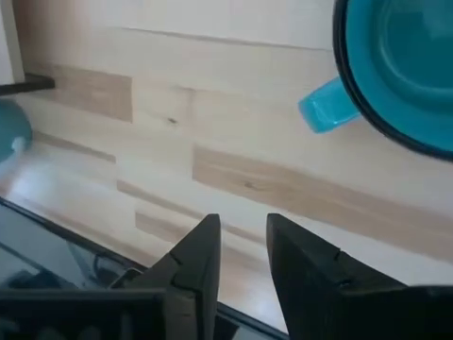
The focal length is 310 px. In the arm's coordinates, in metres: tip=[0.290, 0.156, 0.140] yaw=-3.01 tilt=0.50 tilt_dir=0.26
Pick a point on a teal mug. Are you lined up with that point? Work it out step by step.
Teal mug: at (425, 50)
Where the gripper would land: (322, 125)
Error right in the image ≈ 0.054 m
Error up in the image ≈ 0.054 m
Image right, in the arm's axes = (cos(yaw), sin(yaw)) = (cos(-3.01), sin(-3.01)) = (-0.991, -0.131)
Image up, in the arm's axes = (-sin(yaw), cos(yaw)) = (0.131, -0.991)
Move = error right * image right + error up * image up = 0.054 * (-0.991, -0.131) + 0.054 * (0.131, -0.991) = (-0.046, -0.061) m
New position = tip + move = (0.290, 0.156) + (-0.046, -0.061) = (0.244, 0.095) m
Distance to move = sqrt((-0.046)^2 + (-0.061)^2) = 0.076 m
Lined up (within 0.02 m)? 0.076 >= 0.02, so no
